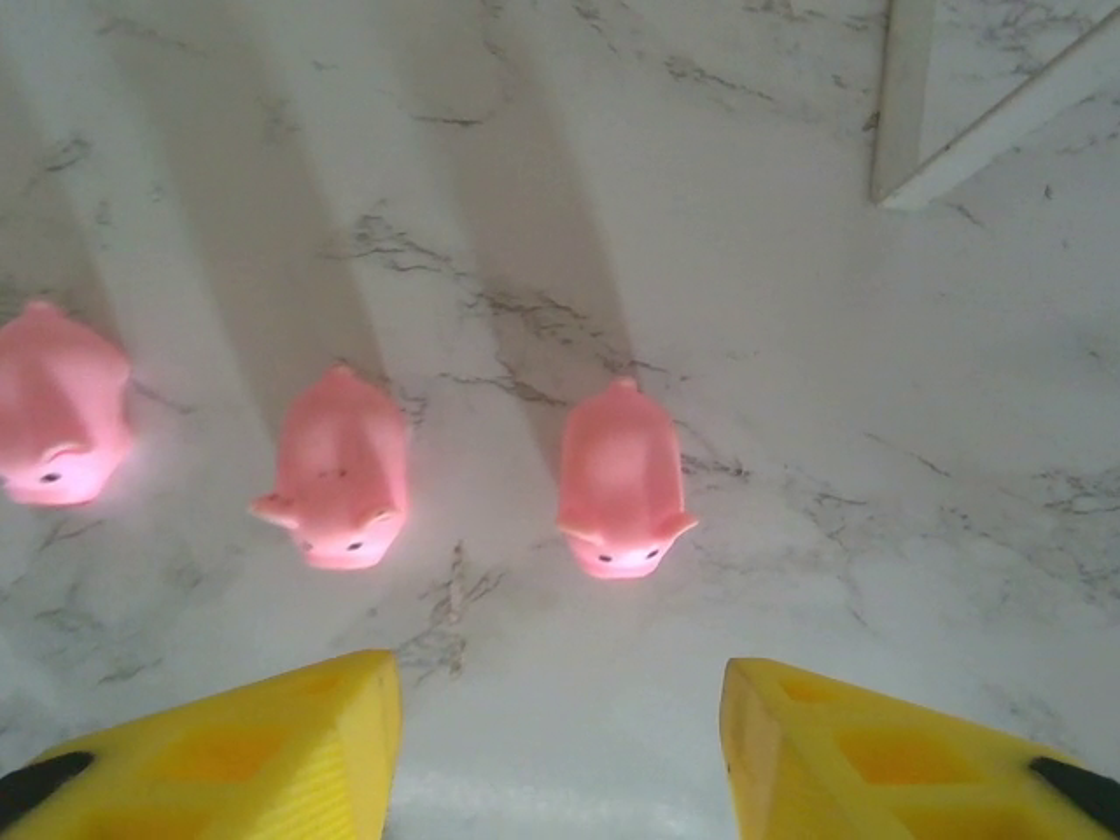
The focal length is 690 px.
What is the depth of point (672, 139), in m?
0.188
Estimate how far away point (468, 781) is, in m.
0.179
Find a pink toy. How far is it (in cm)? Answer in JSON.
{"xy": [623, 517], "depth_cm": 15.7}
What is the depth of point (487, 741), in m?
0.180
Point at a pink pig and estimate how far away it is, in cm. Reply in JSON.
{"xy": [63, 377], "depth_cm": 16.0}
